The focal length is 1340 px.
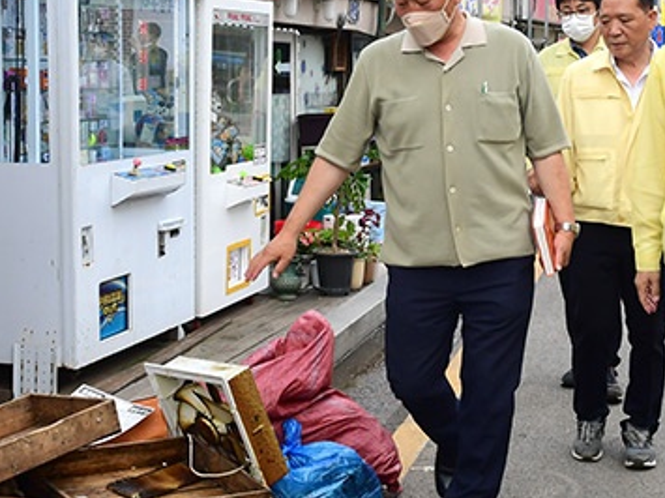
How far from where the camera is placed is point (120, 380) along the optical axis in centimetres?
641

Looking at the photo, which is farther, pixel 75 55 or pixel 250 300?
pixel 250 300

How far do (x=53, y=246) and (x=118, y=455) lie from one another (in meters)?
1.64

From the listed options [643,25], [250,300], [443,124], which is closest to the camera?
[443,124]

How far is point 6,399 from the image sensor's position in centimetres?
607

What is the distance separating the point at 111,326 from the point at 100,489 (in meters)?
2.10

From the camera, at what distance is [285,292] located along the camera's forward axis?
876 centimetres

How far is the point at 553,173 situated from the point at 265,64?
4.17 metres

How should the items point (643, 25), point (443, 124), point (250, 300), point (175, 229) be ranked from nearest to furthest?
1. point (443, 124)
2. point (643, 25)
3. point (175, 229)
4. point (250, 300)

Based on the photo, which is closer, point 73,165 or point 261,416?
point 261,416

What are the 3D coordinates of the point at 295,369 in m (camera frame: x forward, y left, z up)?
(5.17, 0.14, -0.46)

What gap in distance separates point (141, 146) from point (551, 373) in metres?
2.60

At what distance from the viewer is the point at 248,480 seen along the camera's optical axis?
445cm

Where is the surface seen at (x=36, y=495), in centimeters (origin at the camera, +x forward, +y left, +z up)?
(426, 92, -77)

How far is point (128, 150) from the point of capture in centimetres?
658

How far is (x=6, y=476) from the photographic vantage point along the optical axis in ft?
13.2

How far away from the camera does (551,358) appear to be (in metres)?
7.90

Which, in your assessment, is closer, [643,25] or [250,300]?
[643,25]

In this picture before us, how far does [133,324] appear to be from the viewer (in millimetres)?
6651

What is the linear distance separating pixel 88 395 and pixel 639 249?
2.00 metres

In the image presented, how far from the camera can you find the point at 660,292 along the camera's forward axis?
492cm

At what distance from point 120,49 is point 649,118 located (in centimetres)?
295

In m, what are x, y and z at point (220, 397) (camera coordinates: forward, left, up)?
(4.51, 0.37, -0.50)
